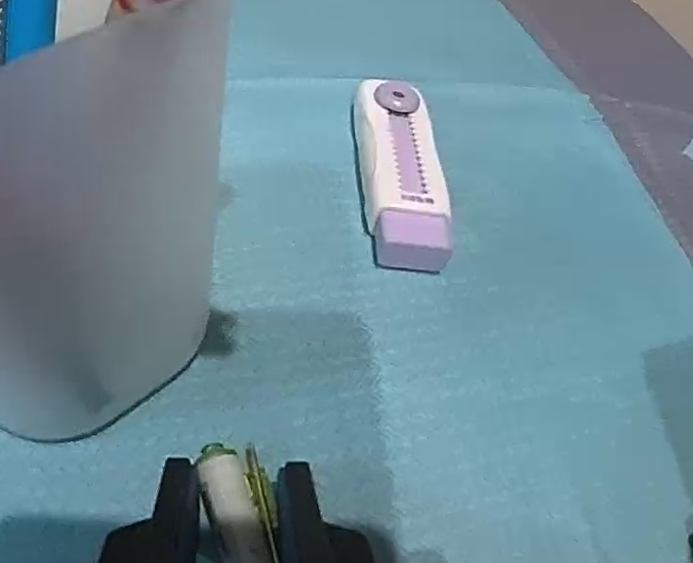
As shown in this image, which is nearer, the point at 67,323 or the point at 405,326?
the point at 67,323

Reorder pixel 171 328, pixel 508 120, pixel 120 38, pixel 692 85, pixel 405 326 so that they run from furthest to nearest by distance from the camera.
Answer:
pixel 692 85
pixel 508 120
pixel 405 326
pixel 171 328
pixel 120 38

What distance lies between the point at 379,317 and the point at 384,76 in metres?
0.12

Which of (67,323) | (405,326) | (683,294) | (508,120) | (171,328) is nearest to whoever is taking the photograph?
(67,323)

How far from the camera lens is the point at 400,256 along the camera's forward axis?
0.17 meters

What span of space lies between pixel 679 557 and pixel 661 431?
0.124ft

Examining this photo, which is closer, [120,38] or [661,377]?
[120,38]

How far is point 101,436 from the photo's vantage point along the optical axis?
123mm

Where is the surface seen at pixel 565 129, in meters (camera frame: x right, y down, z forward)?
(0.094, -0.064, 0.236)

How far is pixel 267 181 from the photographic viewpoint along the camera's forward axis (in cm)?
18.1

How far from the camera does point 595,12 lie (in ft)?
1.13

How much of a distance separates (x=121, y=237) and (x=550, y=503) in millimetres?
116

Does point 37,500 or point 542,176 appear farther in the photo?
point 542,176

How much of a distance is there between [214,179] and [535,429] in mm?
101

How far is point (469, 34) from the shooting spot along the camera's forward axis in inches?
10.73

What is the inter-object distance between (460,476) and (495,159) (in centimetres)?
12.1

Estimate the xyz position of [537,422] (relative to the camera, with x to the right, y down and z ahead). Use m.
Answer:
(0.051, 0.036, 0.149)

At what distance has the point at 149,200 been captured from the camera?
0.09m

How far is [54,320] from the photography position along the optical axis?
0.291 ft

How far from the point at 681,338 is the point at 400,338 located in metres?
0.10

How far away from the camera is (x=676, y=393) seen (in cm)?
16.6

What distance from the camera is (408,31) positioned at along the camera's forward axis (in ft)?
0.85

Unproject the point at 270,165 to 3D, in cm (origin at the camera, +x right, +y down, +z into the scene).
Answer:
(-2.3, -3.7, 18.6)
